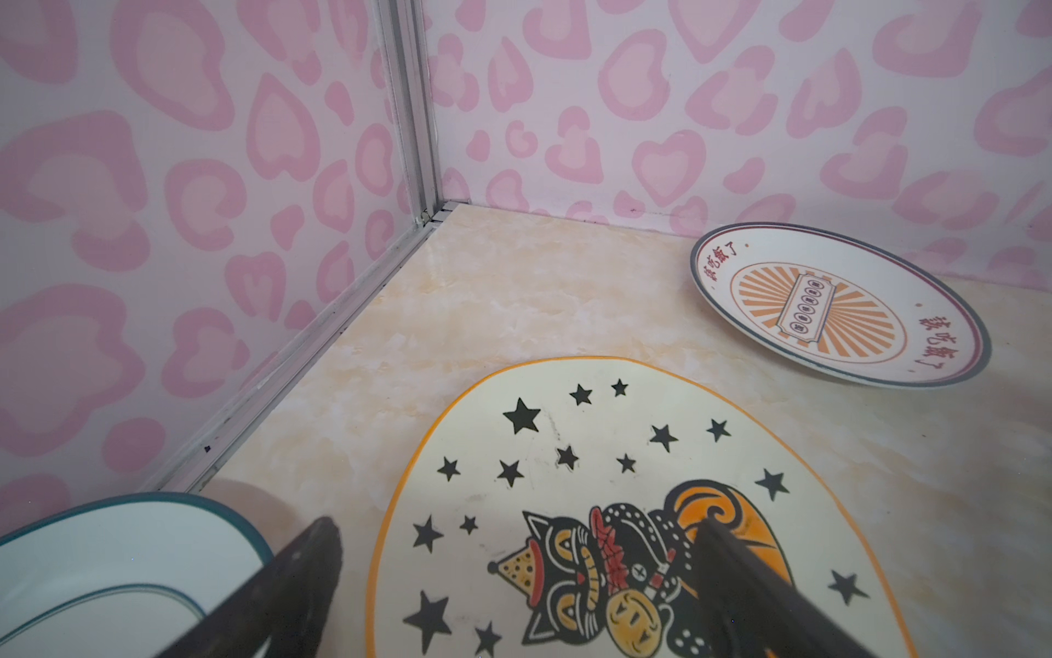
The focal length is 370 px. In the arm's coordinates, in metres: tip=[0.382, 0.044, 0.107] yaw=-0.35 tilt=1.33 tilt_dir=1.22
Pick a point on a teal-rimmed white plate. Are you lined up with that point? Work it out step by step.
Teal-rimmed white plate: pixel (114, 563)
Spot straight below the gripper: (505, 640)
Error right in the picture: about -0.180 m
Error up in the picture: about 0.026 m
Picture right, in the arm's axes = (cos(yaw), sin(yaw)) = (cos(-0.35), sin(-0.35)) = (0.939, -0.343)
Picture up, in the arm's axes = (-sin(yaw), cos(yaw)) = (0.343, 0.939)
Move = error right * picture right + error up * picture up = -0.180 * (0.939, -0.343) + 0.026 * (0.343, 0.939) = (-0.160, 0.086) m
Target = tip + move = (0.382, 0.044) + (-0.160, 0.086) = (0.222, 0.130) m
Length of the move = sqrt((-0.160)^2 + 0.086^2) = 0.182 m
Lined up (within 0.02 m)? 0.182 >= 0.02, so no
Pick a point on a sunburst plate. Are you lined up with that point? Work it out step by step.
Sunburst plate: pixel (837, 307)
Spot straight below the gripper: (505, 640)
Error right in the picture: about 0.281 m
Error up in the picture: about 0.206 m
Picture right, in the arm's axes = (cos(yaw), sin(yaw)) = (cos(-0.35), sin(-0.35)) = (0.939, -0.343)
Picture up, in the arm's axes = (-sin(yaw), cos(yaw)) = (0.343, 0.939)
Move = error right * picture right + error up * picture up = 0.281 * (0.939, -0.343) + 0.206 * (0.343, 0.939) = (0.335, 0.097) m
Target = tip + move = (0.382, 0.044) + (0.335, 0.097) = (0.717, 0.141) m
Length of the move = sqrt(0.335^2 + 0.097^2) = 0.349 m
Lined up (within 0.02 m)? 0.349 >= 0.02, so no
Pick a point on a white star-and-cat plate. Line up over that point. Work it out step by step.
White star-and-cat plate: pixel (598, 484)
Spot straight below the gripper: (505, 640)
Error right in the picture: about 0.051 m
Error up in the picture: about 0.063 m
Picture right, in the arm's axes = (cos(yaw), sin(yaw)) = (cos(-0.35), sin(-0.35)) = (0.939, -0.343)
Picture up, in the arm's axes = (-sin(yaw), cos(yaw)) = (0.343, 0.939)
Move = error right * picture right + error up * picture up = 0.051 * (0.939, -0.343) + 0.063 * (0.343, 0.939) = (0.069, 0.042) m
Target = tip + move = (0.382, 0.044) + (0.069, 0.042) = (0.451, 0.086) m
Length of the move = sqrt(0.069^2 + 0.042^2) = 0.081 m
Already lined up (within 0.02 m)? 0.081 >= 0.02, so no
